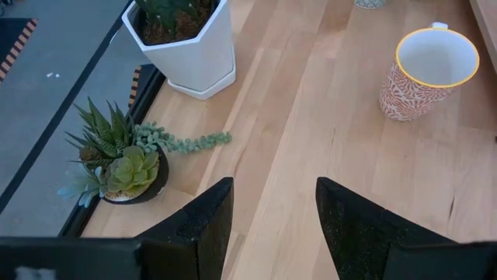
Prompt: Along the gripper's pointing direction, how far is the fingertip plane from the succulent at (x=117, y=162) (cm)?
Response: Around 18.6 cm forward.

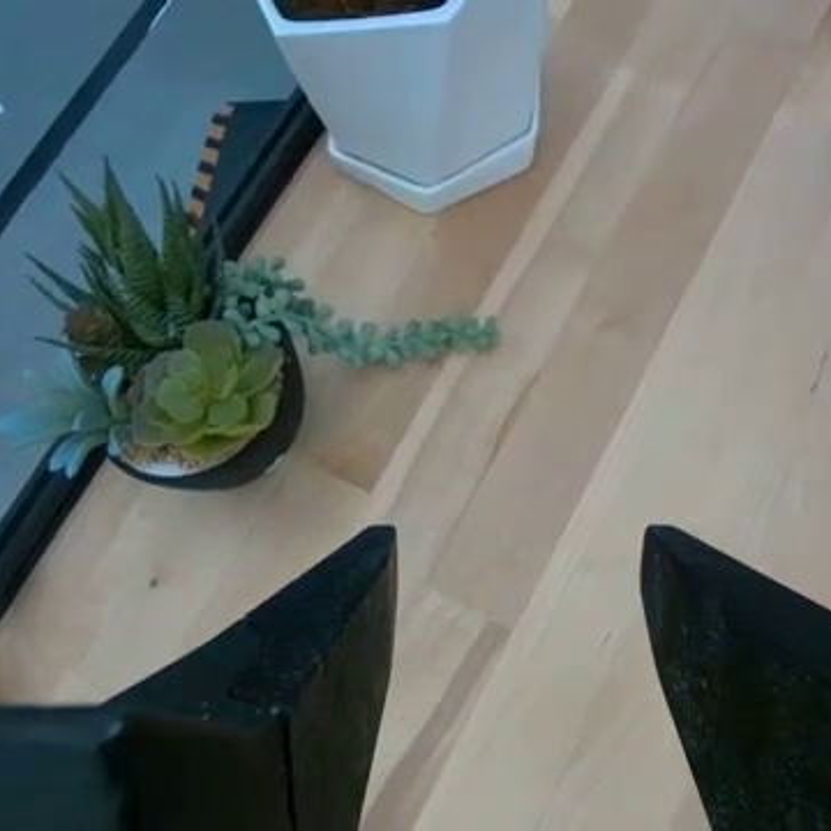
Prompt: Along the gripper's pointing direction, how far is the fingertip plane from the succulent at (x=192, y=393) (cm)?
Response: Around 20.0 cm forward.

